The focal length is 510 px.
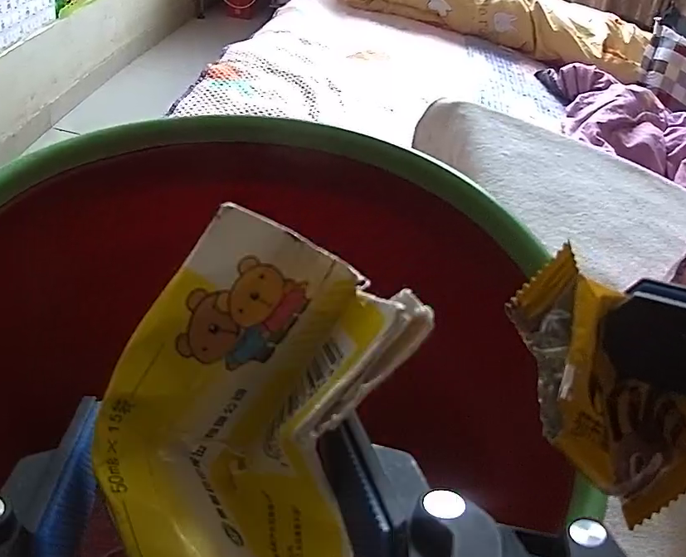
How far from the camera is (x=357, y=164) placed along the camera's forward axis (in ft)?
0.724

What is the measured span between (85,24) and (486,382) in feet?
6.415

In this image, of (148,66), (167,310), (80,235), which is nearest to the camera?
(167,310)

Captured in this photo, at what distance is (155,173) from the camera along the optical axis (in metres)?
0.204

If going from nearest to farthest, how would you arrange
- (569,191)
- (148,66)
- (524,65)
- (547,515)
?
(547,515)
(569,191)
(524,65)
(148,66)

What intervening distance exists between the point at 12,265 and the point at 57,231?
25 millimetres

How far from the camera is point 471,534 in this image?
73 mm

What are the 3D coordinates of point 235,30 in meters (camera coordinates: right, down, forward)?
(-0.493, -1.277, 2.361)

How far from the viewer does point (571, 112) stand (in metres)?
1.240

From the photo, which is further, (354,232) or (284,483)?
(354,232)

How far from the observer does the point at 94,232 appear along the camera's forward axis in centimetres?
19.6

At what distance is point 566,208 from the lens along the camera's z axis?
0.343 metres

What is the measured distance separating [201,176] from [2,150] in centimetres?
157.5

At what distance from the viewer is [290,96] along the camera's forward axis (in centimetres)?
100.8

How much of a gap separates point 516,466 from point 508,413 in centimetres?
2.3

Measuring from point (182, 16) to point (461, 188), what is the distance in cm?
260.6

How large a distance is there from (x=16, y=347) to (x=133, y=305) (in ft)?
0.205

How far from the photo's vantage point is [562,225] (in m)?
0.327

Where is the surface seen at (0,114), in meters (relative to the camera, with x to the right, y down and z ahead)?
(-1.048, -0.533, 1.281)

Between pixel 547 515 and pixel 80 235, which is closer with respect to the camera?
pixel 547 515

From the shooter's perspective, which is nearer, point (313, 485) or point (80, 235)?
point (313, 485)

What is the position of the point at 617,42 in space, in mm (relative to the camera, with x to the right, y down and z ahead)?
(1064, -830, 1538)

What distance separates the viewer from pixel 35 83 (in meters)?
1.402
